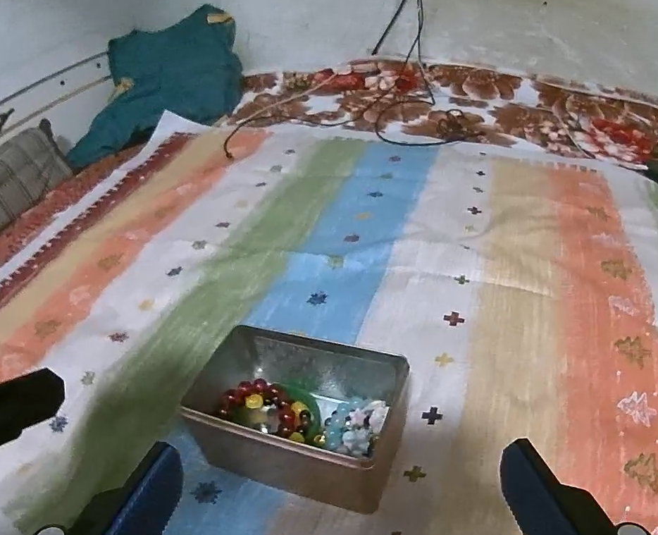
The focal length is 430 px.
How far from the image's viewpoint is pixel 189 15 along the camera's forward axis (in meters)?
1.122

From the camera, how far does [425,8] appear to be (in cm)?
92.4

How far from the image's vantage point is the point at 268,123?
3.042 ft

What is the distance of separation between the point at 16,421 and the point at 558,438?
34.3 centimetres

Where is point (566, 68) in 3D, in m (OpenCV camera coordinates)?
(0.564, -0.514, 0.868)

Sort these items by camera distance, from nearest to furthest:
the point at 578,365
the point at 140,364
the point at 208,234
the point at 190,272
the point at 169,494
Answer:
the point at 169,494 < the point at 578,365 < the point at 140,364 < the point at 190,272 < the point at 208,234

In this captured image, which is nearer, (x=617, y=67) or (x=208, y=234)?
(x=208, y=234)

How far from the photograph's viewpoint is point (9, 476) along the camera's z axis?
28.3cm

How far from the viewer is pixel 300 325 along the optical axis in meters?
0.422

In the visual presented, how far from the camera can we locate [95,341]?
424 mm

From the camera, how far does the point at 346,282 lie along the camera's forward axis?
1.534ft

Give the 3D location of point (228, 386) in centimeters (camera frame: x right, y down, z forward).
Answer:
(-8.1, 9.3, 33.2)

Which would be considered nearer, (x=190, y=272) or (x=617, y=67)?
(x=190, y=272)

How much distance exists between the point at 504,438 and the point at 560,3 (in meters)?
1.003

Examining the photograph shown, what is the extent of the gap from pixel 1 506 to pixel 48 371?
0.289m

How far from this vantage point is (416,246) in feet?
1.637

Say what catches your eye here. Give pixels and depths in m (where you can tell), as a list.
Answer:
- pale blue bead bracelet [357,428]
- small open metal tin [294,474]: 0.257 m

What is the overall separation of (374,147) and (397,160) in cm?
7.3
